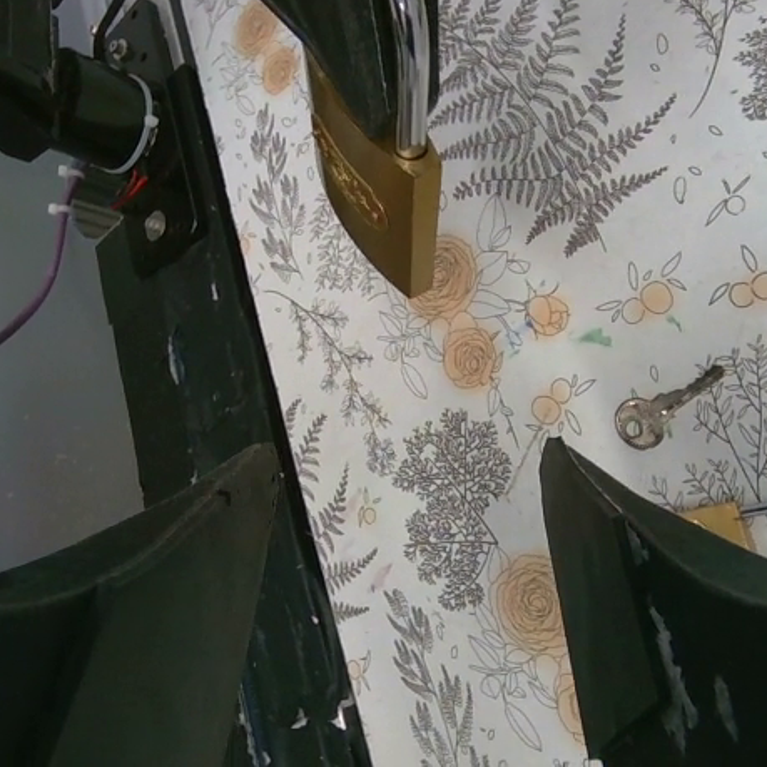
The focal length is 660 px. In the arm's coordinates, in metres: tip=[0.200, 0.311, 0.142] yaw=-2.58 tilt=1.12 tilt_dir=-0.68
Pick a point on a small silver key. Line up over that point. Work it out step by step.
Small silver key: pixel (642, 420)
Going straight down, the gripper lands at: (595, 463)
Offset right in the picture ≈ 0.020 m
Offset up in the picture ≈ 0.016 m
Picture right, in the arm's axes = (cos(yaw), sin(yaw)) = (cos(-2.58), sin(-2.58)) = (-0.846, -0.533)
Picture up, in the arm's axes = (-sin(yaw), cos(yaw)) = (0.533, -0.846)
Move = offset right × picture right + offset up × picture up = 0.020 × (-0.846, -0.533) + 0.016 × (0.533, -0.846) = (-0.008, -0.024) m
New position = tip + move = (0.200, 0.311) + (-0.008, -0.024) = (0.192, 0.287) m
Length of the move = √((-0.008)² + (-0.024)²) = 0.025 m
Lined up already (within 0.02 m)? 0.025 ≥ 0.02, so no
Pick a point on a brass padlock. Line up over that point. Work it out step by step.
Brass padlock: pixel (383, 182)
Going straight down, the gripper lands at: (595, 463)
Offset right in the picture ≈ -0.013 m
Offset up in the picture ≈ 0.072 m
Picture right, in the arm's axes = (cos(yaw), sin(yaw)) = (cos(-2.58), sin(-2.58)) = (-0.846, -0.533)
Picture up, in the arm's axes = (-sin(yaw), cos(yaw)) = (0.533, -0.846)
Move = offset right × picture right + offset up × picture up = -0.013 × (-0.846, -0.533) + 0.072 × (0.533, -0.846) = (0.049, -0.054) m
New position = tip + move = (0.200, 0.311) + (0.049, -0.054) = (0.249, 0.257) m
Length of the move = √(0.049² + (-0.054)²) = 0.073 m
Lined up already (within 0.02 m)? 0.073 ≥ 0.02, so no
